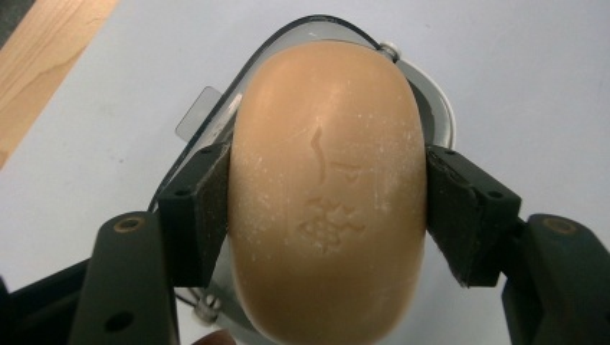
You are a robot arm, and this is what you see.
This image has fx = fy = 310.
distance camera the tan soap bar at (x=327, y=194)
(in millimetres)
74 mm
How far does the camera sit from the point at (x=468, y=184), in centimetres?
7.6 cm
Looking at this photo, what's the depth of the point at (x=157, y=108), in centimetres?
17.5 cm
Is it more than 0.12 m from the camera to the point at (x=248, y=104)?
No
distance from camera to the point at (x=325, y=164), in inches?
2.9 in
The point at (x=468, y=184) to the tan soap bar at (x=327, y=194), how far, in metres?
0.035 m
